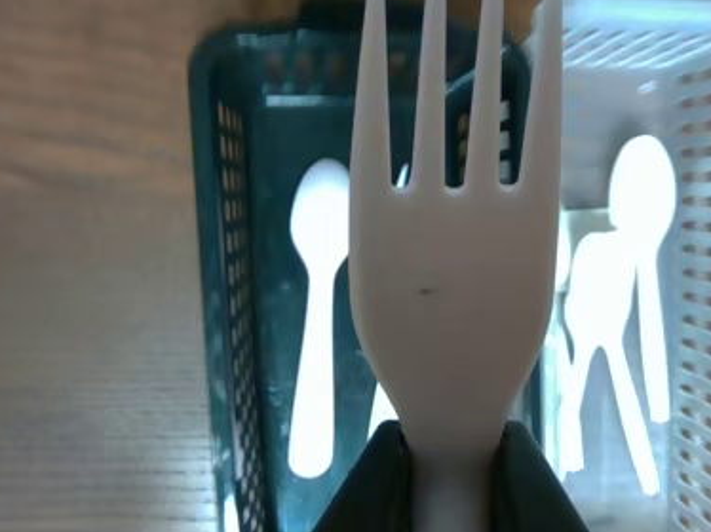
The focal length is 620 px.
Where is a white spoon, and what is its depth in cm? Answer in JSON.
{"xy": [322, 190], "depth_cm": 30.2}
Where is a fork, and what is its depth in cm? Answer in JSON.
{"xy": [424, 272], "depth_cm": 8.2}
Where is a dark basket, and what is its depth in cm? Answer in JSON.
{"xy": [272, 71], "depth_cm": 25.6}
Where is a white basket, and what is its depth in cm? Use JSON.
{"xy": [691, 67], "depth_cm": 32.7}
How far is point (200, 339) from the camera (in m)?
0.30
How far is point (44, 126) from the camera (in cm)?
27.9
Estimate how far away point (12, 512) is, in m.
0.29
